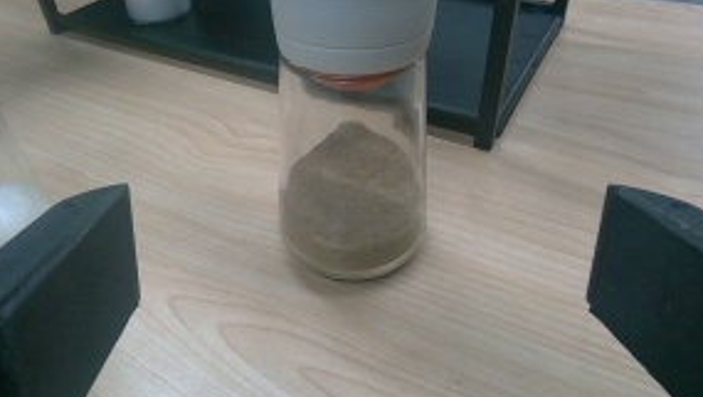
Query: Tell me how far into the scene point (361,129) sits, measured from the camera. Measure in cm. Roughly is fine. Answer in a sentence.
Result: Point (361,129) sits 20 cm from the camera.
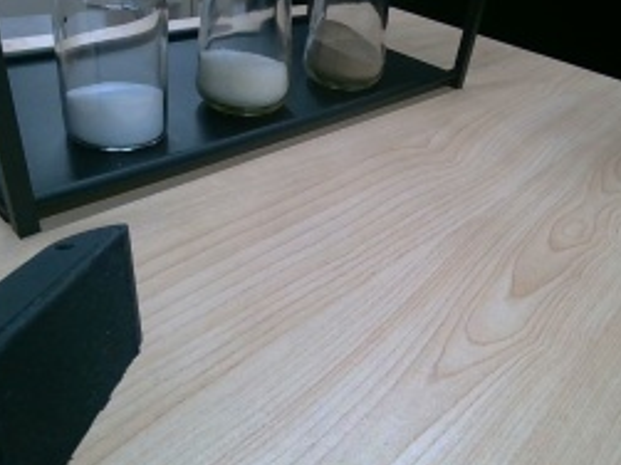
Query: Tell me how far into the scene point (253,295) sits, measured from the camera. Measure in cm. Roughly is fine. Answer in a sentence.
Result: Point (253,295) sits 23 cm from the camera.
